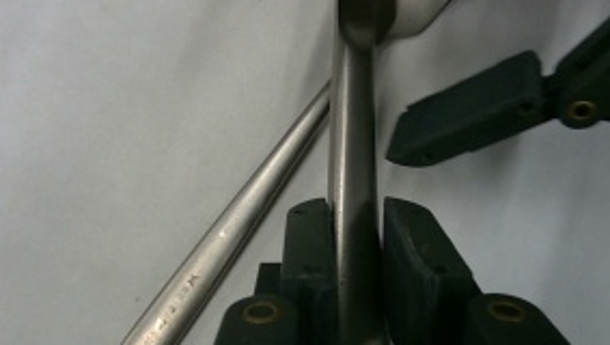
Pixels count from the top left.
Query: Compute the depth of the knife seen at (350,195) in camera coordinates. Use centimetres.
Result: ~9.0 centimetres
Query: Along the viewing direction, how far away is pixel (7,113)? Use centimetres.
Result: ~14.8 centimetres
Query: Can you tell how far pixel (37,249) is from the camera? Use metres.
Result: ~0.142 metres
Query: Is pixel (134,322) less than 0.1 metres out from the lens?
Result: no
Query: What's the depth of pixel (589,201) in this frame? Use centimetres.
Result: ~14.4 centimetres
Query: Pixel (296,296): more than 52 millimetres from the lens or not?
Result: yes
